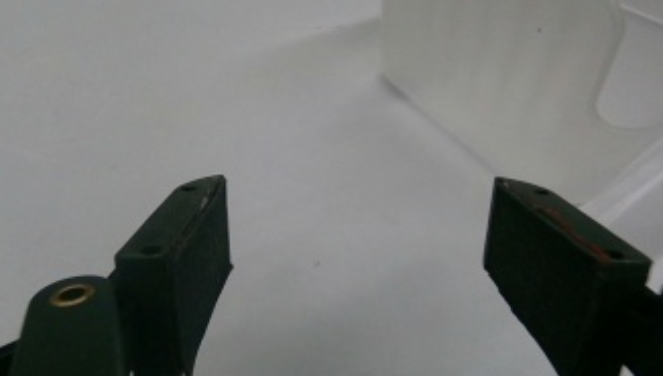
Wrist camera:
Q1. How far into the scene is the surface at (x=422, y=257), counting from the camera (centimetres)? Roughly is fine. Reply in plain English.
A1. From the viewpoint of this photo, the surface at (x=422, y=257) is 18 cm away.

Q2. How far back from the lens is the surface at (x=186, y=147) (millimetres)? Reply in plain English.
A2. The estimated depth of the surface at (x=186, y=147) from the camera is 210 mm.

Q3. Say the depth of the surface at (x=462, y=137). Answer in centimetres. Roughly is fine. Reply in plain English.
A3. The camera sees the surface at (x=462, y=137) at a depth of 21 cm.

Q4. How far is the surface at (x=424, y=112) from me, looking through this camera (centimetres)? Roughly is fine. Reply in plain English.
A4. The surface at (x=424, y=112) has a depth from the camera of 23 cm.

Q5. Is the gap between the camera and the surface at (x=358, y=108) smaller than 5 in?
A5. no

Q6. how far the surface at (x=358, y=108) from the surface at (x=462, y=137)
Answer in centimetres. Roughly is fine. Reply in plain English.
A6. Going straight from the surface at (x=358, y=108) to the surface at (x=462, y=137) covers 6 cm.

